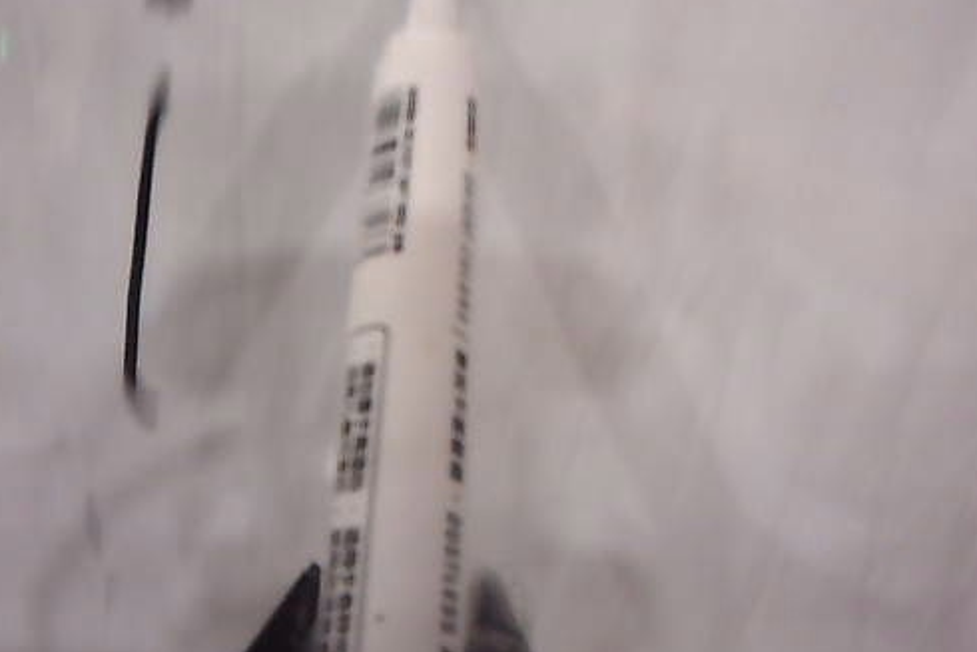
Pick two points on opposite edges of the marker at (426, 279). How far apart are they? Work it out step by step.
True span ≈ 1.3 cm
Edge pixels: (352, 276), (471, 282)
Apparent span = √((471 - 352)² + (282 - 276)²) = 119 px
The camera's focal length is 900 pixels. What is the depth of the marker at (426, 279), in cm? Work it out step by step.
Depth = focal length · true span / apparent span = 900 · 1.3 / 119 = 9.8 cm
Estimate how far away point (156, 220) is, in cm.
15.2
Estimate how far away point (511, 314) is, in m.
0.157
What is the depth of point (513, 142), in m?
0.146
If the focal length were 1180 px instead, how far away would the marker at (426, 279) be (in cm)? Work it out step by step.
Depth = focal length · true span / apparent span = 1180 · 1.3 / 119 = 12.9 cm
